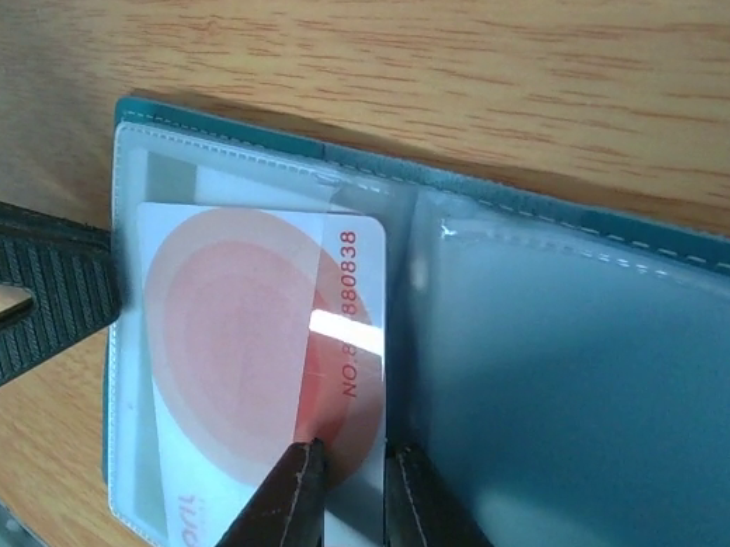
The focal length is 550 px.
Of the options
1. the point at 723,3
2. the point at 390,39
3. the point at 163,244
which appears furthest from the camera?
the point at 163,244

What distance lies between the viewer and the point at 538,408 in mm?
78

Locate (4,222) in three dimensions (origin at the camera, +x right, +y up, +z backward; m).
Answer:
(-0.076, 0.011, -0.114)

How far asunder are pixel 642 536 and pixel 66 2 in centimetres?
15.5

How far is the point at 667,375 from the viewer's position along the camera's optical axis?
6.9cm

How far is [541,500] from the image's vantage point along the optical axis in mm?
81

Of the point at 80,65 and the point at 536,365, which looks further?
the point at 80,65

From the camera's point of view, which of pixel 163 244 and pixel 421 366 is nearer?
pixel 421 366

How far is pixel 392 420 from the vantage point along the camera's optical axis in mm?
91

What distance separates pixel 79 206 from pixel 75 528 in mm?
108

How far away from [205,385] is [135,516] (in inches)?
1.93

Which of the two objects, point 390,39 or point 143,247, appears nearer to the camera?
point 390,39

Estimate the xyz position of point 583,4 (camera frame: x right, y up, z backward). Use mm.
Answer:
(28, 34, -70)

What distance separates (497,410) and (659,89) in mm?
48

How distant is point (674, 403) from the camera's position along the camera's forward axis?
2.73 inches

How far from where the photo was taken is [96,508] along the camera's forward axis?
0.165m

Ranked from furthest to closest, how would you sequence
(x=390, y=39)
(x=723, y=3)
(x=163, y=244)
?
(x=163, y=244) > (x=390, y=39) > (x=723, y=3)

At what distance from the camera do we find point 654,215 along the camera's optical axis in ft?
0.230

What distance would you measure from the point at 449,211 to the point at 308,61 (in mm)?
37

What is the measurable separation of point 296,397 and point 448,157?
0.156 ft

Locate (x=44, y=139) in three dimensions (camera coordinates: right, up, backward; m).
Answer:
(-0.084, 0.035, -0.142)

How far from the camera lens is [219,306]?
10.3 centimetres

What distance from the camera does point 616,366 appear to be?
72mm
